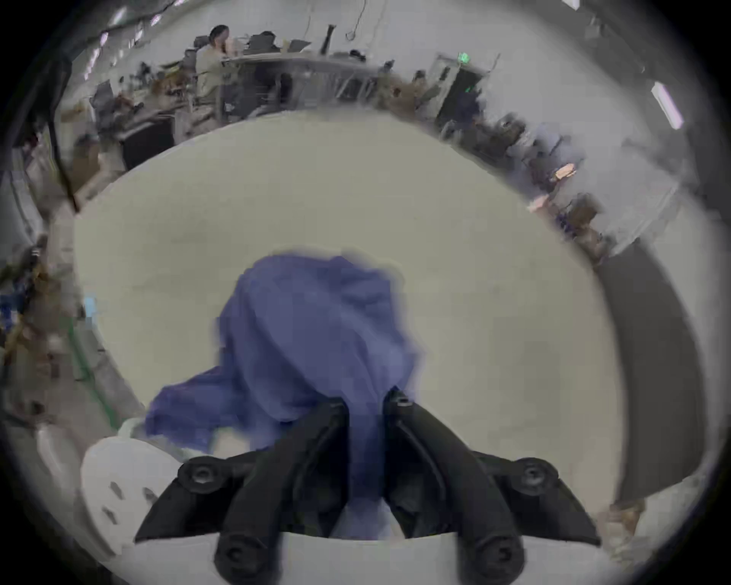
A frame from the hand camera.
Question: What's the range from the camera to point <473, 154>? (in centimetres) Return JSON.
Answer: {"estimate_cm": 343.4}

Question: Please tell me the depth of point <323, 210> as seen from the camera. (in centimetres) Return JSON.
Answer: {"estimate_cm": 32.3}

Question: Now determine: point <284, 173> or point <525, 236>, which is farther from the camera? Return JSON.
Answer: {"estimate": "point <525, 236>"}

